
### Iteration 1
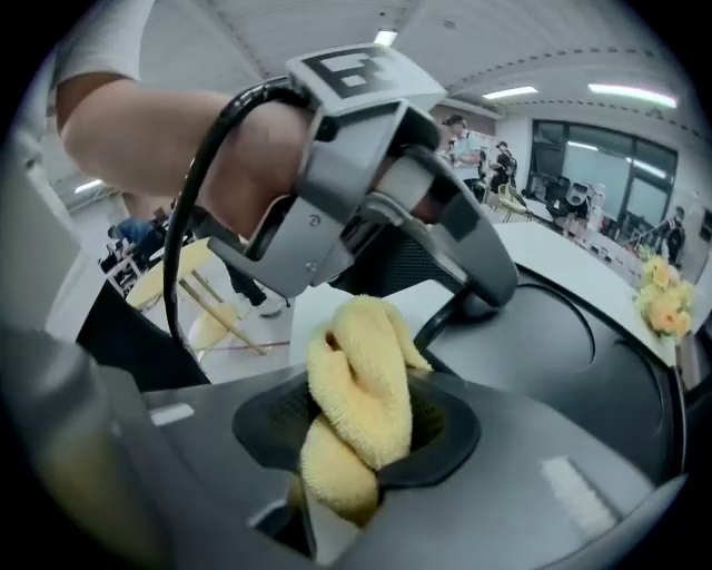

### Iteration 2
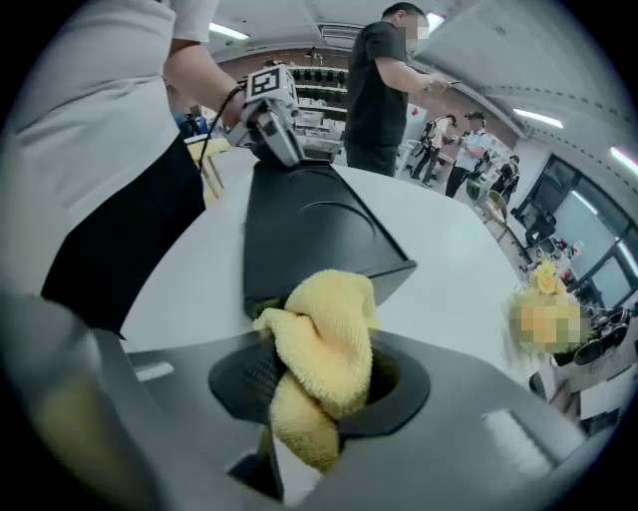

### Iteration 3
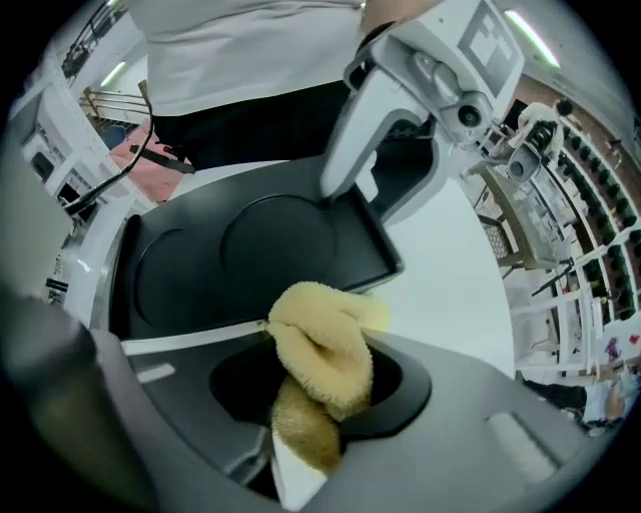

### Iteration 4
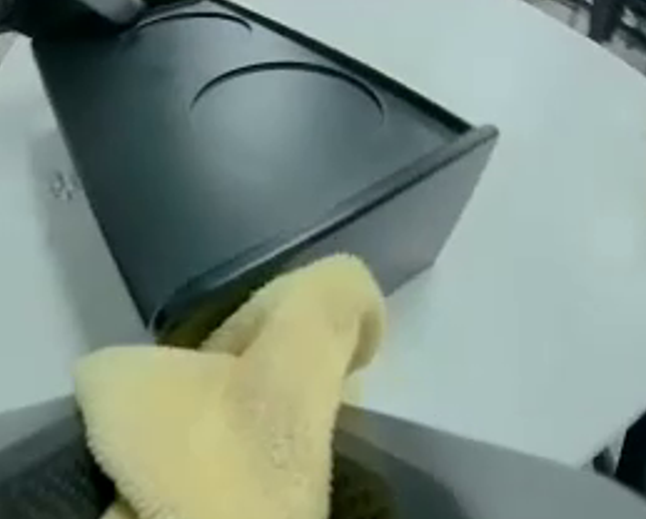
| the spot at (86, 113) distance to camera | 5.8in. |
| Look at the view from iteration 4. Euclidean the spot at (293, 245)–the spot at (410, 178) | 2.1in. |
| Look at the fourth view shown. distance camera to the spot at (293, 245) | 4.3in. |
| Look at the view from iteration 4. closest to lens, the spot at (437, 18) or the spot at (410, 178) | The spot at (410, 178). |
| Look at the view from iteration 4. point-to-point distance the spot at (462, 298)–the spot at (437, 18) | 17.2in. |
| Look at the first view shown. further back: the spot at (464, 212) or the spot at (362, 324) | The spot at (464, 212). |
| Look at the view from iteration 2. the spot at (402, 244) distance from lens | 10.5in. |
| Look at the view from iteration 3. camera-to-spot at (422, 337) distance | 7.1in. |
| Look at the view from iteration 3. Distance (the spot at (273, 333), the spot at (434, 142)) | 6.5in. |
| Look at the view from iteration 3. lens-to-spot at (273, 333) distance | 3.0in. |
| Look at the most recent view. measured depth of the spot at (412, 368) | 7.0in. |
